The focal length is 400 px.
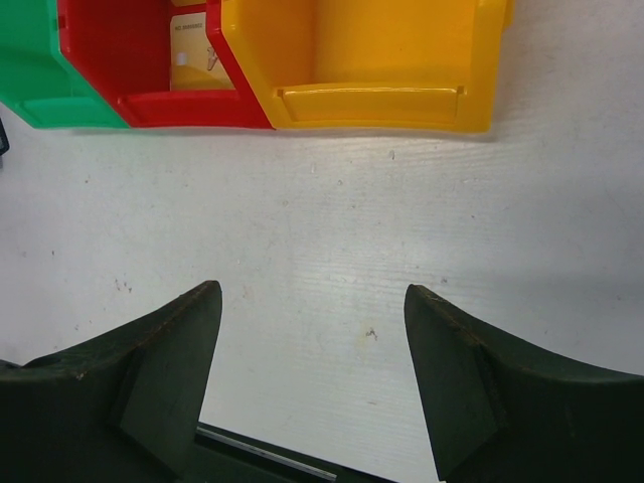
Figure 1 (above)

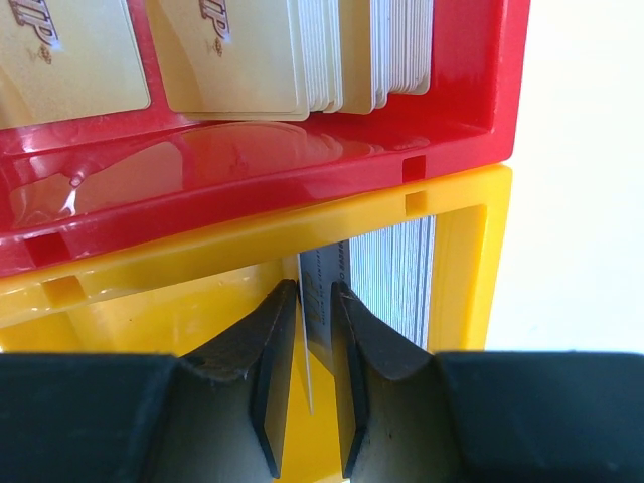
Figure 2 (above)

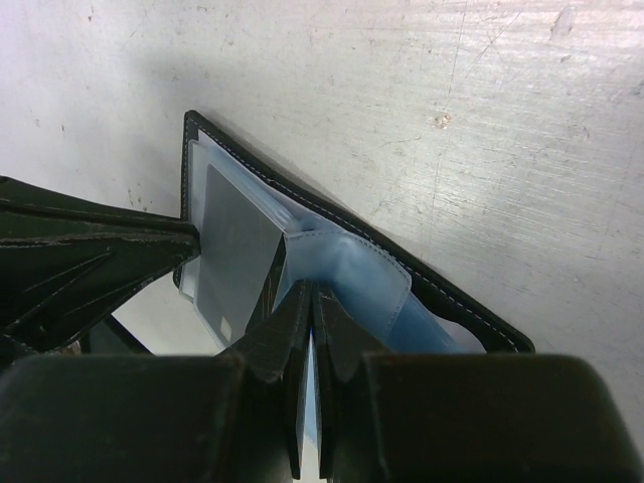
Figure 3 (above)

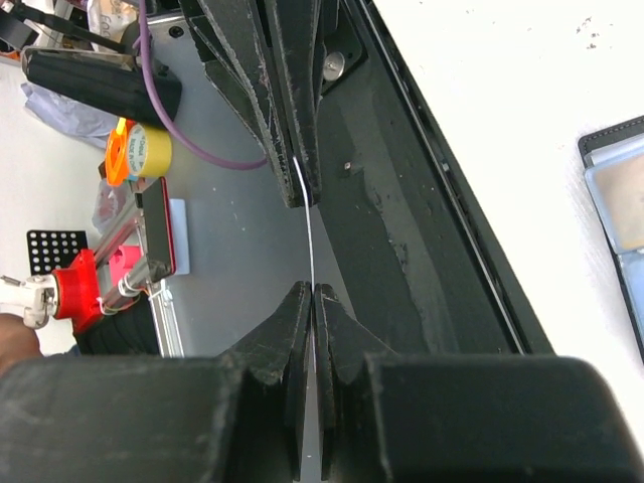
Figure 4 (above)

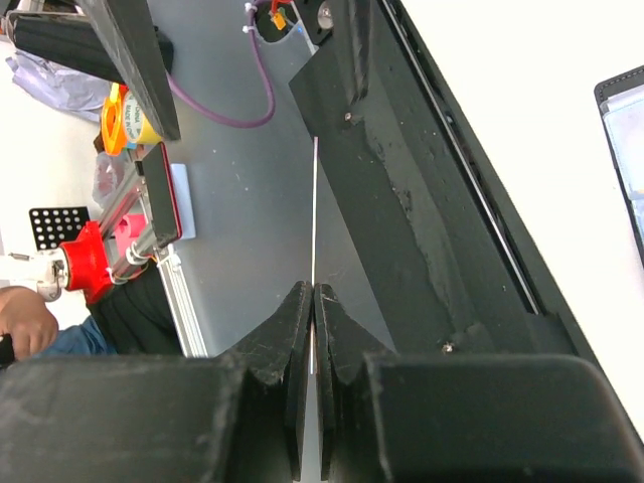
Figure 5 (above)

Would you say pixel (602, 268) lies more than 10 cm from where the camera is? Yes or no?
yes

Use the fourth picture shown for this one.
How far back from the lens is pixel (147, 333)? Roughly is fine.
82 cm

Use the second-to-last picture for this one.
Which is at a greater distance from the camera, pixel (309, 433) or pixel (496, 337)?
pixel (309, 433)

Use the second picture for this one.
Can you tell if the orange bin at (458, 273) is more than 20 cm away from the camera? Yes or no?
no

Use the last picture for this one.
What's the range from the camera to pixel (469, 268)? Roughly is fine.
34 cm

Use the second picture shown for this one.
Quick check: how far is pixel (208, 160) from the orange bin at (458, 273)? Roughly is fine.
9 cm

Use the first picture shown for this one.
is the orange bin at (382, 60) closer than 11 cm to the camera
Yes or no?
no

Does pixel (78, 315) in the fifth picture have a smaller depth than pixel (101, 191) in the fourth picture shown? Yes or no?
yes

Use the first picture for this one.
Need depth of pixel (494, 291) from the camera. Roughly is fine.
23 cm

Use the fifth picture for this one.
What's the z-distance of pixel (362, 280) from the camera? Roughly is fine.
42 cm

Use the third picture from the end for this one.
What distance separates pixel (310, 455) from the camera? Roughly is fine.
19 cm

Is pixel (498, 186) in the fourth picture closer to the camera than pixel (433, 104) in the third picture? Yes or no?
no

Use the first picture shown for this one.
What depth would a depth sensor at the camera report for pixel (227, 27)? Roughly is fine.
18 cm

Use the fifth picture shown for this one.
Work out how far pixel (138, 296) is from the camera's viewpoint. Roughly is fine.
89 cm

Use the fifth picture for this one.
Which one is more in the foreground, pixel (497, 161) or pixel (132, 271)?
pixel (497, 161)

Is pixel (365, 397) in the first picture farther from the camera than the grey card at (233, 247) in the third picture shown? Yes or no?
yes

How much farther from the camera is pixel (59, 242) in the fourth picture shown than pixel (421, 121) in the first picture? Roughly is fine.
183 cm

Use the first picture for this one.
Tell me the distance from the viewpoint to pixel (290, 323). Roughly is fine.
29 cm

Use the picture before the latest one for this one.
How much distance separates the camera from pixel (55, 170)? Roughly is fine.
232 cm

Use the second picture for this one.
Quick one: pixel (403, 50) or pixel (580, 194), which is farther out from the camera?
pixel (580, 194)

